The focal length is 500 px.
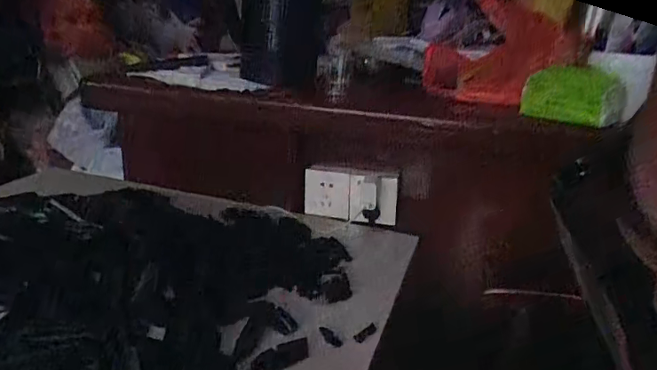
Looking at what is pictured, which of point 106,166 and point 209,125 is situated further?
point 106,166

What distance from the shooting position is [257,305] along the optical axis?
62.4 cm

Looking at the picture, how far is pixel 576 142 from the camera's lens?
886 mm

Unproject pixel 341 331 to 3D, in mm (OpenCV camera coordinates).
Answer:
(15, 172, 588)

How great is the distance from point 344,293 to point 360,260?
0.105m

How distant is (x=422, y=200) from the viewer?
0.880m

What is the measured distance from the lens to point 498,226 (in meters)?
0.917

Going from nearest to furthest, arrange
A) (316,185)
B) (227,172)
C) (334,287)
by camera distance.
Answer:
1. (334,287)
2. (316,185)
3. (227,172)

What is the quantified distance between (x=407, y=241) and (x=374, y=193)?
9.6cm

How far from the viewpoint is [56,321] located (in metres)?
0.456

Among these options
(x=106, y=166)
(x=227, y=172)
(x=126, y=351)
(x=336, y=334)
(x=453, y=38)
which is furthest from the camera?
(x=106, y=166)

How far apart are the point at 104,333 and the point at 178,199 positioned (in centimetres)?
41.6

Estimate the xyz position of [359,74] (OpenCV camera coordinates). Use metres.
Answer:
(0.060, -0.217, 0.980)

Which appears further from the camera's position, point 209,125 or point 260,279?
point 209,125

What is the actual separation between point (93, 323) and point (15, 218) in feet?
0.717

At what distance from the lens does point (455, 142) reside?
2.767 ft

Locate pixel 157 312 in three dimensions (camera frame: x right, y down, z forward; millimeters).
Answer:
(-179, 134, 523)

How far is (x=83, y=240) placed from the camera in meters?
0.606

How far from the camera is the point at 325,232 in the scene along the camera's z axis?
83.9cm

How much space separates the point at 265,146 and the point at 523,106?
446 mm

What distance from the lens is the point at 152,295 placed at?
0.550m

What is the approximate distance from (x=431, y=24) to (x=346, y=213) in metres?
0.446

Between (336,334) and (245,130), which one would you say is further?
(245,130)
